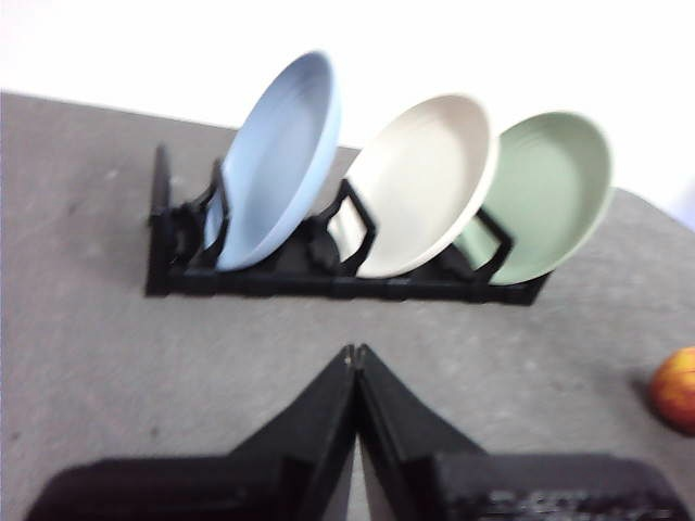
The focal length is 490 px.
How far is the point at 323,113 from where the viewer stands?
394mm

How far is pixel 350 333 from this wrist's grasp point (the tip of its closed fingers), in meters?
0.299

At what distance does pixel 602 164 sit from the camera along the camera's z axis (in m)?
0.485

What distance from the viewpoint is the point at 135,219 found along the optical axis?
0.478 meters

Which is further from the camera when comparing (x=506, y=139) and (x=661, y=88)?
(x=661, y=88)

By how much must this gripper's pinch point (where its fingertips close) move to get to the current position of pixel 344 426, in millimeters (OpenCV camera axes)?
(-2, 7, -30)

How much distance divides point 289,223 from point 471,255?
275 millimetres

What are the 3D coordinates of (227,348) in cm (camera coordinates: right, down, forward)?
(-9.7, 6.7, 37.4)

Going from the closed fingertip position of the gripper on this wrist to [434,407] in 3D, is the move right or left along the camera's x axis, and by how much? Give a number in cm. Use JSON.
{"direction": "right", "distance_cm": 6.1}

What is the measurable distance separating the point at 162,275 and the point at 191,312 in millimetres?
37

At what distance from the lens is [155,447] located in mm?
293

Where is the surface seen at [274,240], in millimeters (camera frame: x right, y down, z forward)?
(-62, -16, 374)

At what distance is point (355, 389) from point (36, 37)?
2.303ft

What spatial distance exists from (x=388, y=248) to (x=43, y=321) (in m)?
0.291

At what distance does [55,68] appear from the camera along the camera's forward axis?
633 millimetres

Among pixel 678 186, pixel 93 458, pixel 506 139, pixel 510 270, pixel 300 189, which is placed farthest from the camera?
pixel 678 186

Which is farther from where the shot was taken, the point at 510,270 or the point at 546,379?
the point at 510,270

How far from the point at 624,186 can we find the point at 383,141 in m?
0.787

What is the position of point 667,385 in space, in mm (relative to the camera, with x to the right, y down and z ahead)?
(275, 111, 438)

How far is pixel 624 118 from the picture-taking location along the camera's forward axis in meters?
0.979

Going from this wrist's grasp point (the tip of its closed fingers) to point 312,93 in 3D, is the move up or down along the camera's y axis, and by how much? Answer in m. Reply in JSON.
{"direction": "up", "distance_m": 0.172}

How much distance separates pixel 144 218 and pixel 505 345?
37.3 centimetres

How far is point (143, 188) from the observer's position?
0.530 meters

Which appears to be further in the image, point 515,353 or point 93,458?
point 515,353

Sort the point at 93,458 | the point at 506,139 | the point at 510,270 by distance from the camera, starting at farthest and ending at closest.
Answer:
the point at 506,139 > the point at 510,270 > the point at 93,458

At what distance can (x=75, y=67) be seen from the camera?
63.9 cm

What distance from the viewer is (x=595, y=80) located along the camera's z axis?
0.905 metres
